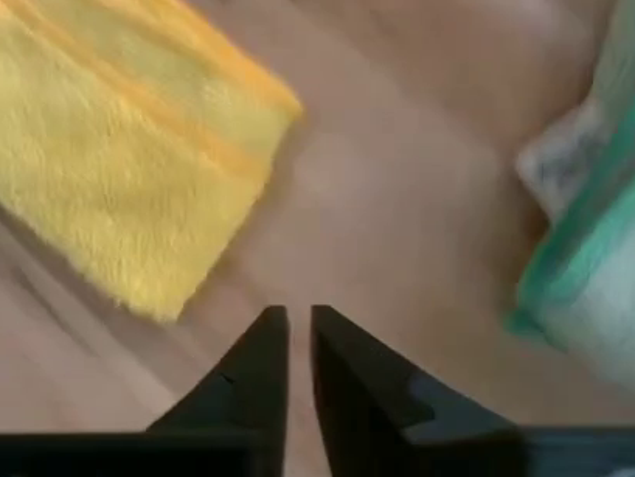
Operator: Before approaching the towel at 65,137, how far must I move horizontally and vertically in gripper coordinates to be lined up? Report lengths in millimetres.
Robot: 78 to the left; 27 up
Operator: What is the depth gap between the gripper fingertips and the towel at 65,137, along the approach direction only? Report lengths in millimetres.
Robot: 87
